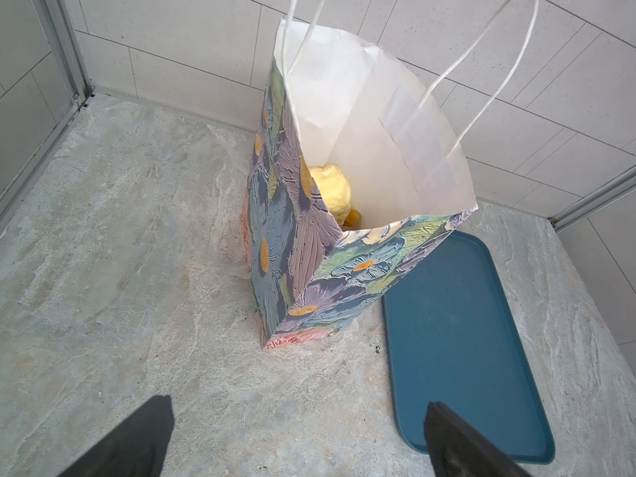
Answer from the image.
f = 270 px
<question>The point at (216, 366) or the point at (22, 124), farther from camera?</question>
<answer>The point at (22, 124), by depth.</answer>
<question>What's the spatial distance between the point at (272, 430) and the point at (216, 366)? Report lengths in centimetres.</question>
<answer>Just about 9.7cm.</answer>
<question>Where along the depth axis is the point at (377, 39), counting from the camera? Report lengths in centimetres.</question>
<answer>Somewhere near 48.5cm.</answer>
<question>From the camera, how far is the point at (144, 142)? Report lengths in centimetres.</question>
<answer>46.3cm, roughly.</answer>
